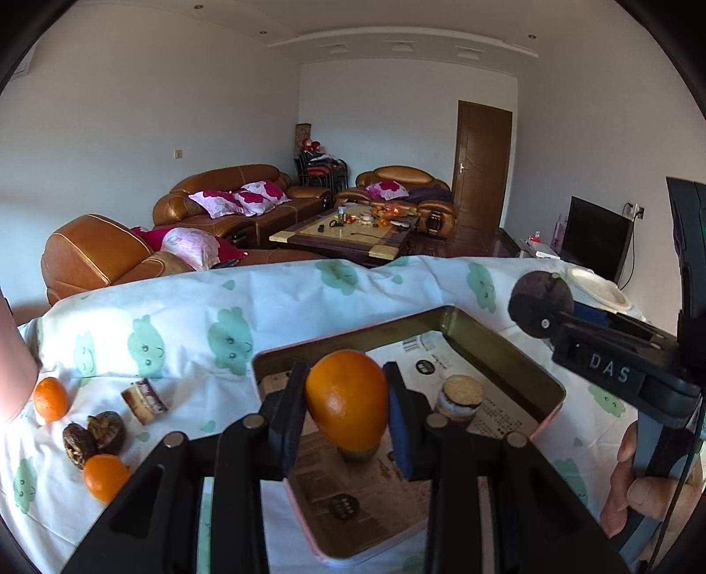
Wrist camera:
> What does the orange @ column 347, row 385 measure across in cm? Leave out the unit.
3
